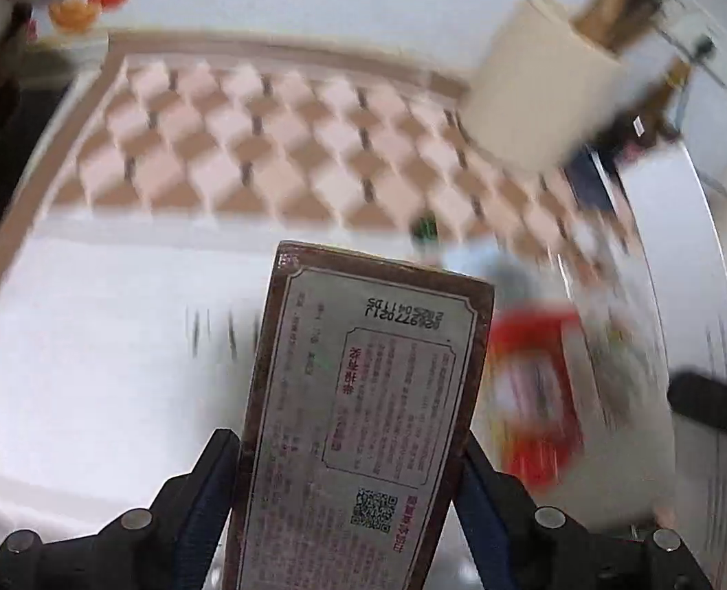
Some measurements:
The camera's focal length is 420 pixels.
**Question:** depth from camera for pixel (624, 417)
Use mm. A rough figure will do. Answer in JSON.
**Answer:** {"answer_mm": 340}

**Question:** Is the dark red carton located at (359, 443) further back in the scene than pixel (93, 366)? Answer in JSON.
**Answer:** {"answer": false}

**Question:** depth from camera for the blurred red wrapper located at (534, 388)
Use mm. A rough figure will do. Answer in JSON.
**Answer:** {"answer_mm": 320}

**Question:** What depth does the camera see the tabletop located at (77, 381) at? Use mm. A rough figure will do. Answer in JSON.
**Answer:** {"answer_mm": 249}

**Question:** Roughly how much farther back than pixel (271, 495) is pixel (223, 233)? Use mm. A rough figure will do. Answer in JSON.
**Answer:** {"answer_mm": 245}

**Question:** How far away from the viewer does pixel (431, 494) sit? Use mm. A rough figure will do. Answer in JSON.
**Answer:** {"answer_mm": 98}

